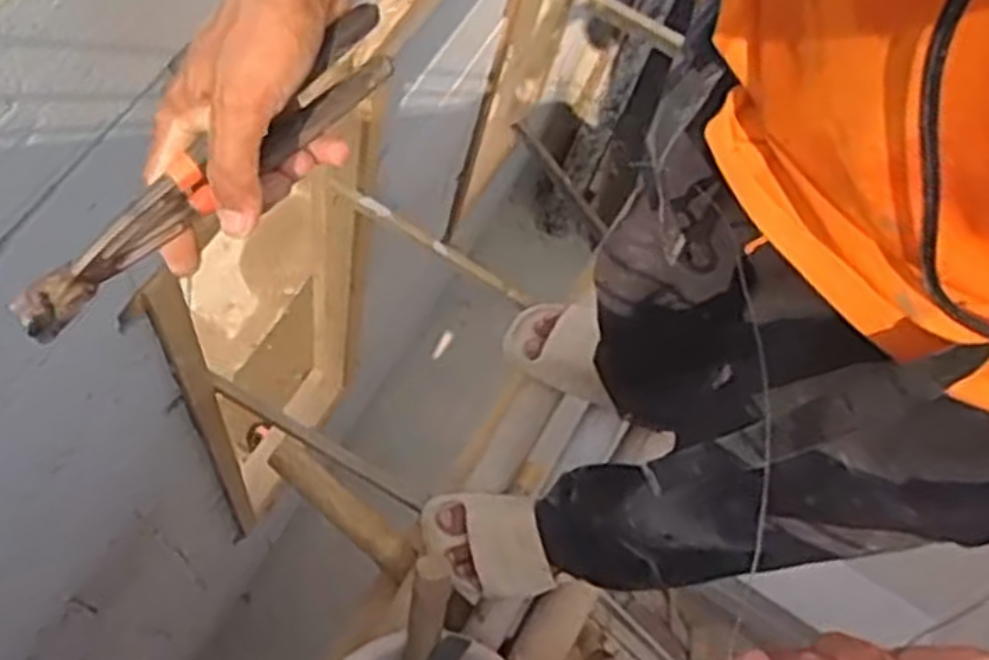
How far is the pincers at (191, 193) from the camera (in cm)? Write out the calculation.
Edges: (21, 329), (379, 19)
Actual span ≈ 22.7 cm
Span in the image = √((379 - 21)² + (329 - 19)²) = 474 px
Focal length ≈ 950 px
Depth = focal length · actual span / span in the image = 950 · 22.7 / 474 = 45.5 cm
